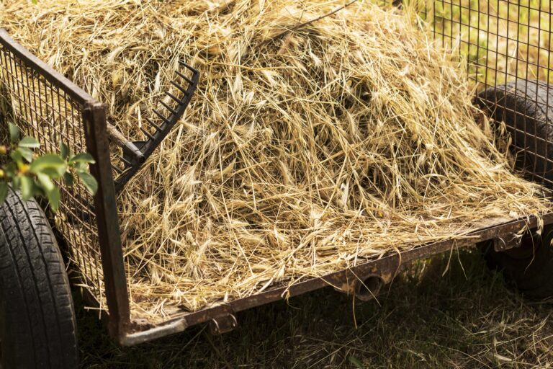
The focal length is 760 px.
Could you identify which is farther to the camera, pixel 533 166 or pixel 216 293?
pixel 533 166

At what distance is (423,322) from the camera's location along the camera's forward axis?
327cm

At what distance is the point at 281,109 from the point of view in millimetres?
2947

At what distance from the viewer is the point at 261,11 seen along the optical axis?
3.19 metres

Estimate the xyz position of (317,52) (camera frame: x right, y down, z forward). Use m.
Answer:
(0.17, -0.54, 3.14)

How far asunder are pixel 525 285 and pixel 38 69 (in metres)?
2.26

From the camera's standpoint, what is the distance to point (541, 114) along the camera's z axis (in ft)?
10.6

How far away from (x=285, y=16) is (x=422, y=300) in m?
1.38

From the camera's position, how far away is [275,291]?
7.89ft

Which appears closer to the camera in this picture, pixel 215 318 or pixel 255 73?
pixel 215 318

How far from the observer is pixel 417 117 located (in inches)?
124

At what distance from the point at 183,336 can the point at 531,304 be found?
1554mm

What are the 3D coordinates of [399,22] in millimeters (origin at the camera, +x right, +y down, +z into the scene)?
(582, -762, 3582)

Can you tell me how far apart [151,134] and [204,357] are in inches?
35.7

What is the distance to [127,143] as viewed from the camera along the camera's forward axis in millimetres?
2377

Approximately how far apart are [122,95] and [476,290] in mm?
1787

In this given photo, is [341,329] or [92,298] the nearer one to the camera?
[92,298]

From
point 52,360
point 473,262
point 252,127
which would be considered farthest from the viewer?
point 473,262

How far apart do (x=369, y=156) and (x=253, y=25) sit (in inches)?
28.2

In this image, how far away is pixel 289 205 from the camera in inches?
112

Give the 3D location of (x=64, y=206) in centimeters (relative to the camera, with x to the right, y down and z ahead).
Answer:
(-72, 7, 258)

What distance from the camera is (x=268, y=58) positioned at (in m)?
3.07

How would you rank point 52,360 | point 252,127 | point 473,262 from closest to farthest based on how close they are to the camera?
point 52,360
point 252,127
point 473,262
